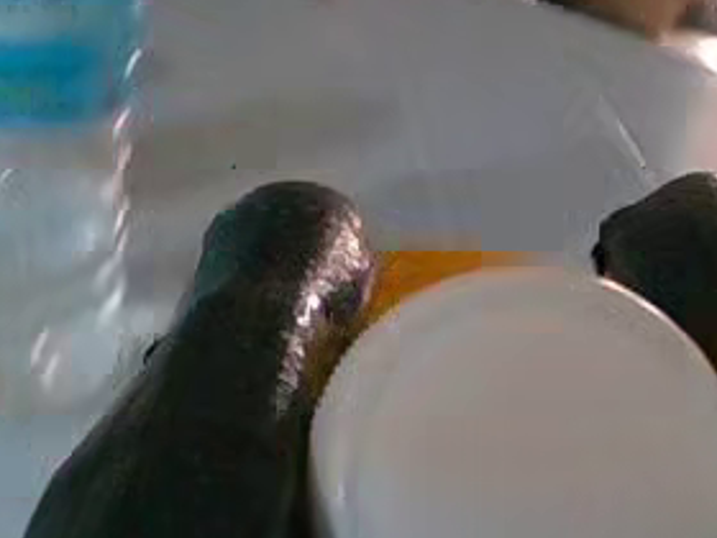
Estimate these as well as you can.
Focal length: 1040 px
> How far away does the spot at pixel (654,347) sit from the point where this was shot?
a: 46 mm
b: 104 mm
c: 69 mm
c
> Let me know the depth of the spot at pixel (352,390).
a: 39 mm
b: 68 mm
b
> is the spot at pixel (352,101) further away than 900 mm from cam
a: Yes
b: No
b
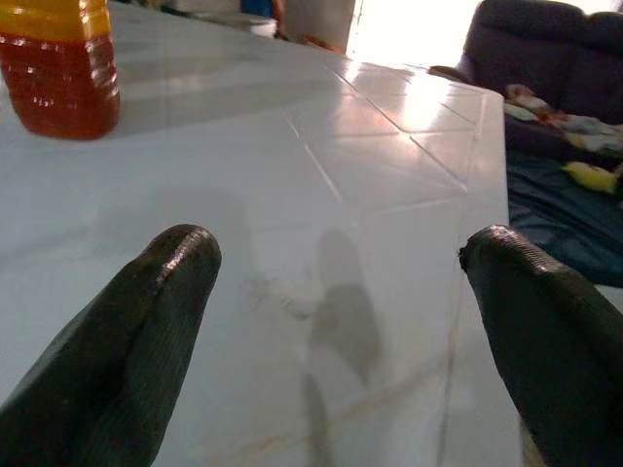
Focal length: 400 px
> How far away does the spot at pixel (395,261) sit from the point where this was shot?
a: 47 mm
b: 219 mm
c: 473 mm
d: 102 mm
b
> Let me know the depth of the juice bottle at (58,68).
a: 240 mm
b: 146 mm
c: 55 mm
d: 89 mm
a
> is the spot at pixel (81,53) further away than 500 mm from cam
a: No
b: Yes
a
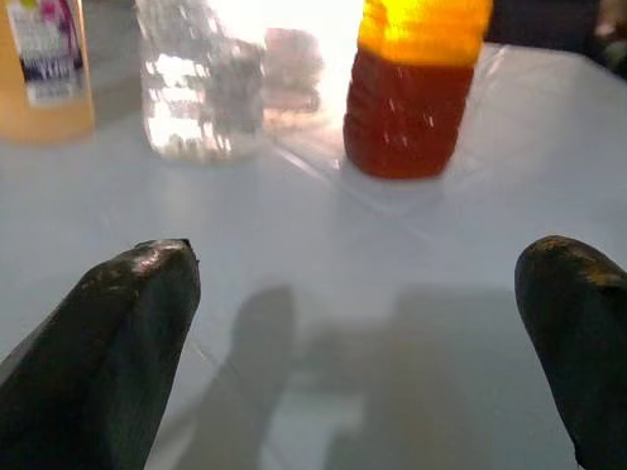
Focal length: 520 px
> How far away does the spot at pixel (161,267) sit from the point where this was shot?
a: 84 mm
b: 150 mm
c: 47 mm
a
> Let me know the depth of the juice bottle at (424,49).
a: 233 mm
b: 155 mm
c: 102 mm
d: 352 mm
a
> is the spot at pixel (147,296) further away than 40 mm from cam
a: No
b: Yes
b
